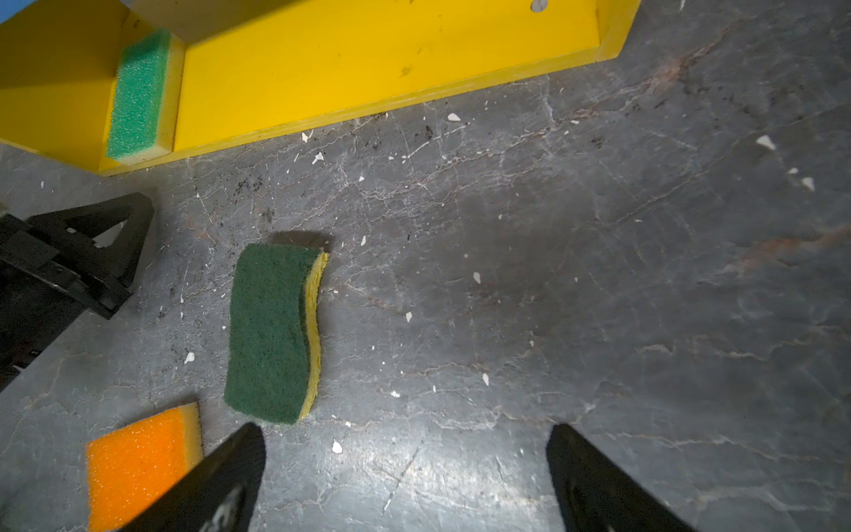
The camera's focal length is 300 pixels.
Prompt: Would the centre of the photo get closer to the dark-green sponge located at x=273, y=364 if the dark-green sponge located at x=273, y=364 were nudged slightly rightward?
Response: yes

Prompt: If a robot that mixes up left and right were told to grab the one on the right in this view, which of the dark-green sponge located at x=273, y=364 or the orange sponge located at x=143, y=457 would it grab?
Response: the orange sponge

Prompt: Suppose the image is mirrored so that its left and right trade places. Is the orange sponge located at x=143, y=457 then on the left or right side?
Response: right

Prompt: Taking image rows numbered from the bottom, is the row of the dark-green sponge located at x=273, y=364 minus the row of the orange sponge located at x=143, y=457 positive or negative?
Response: positive

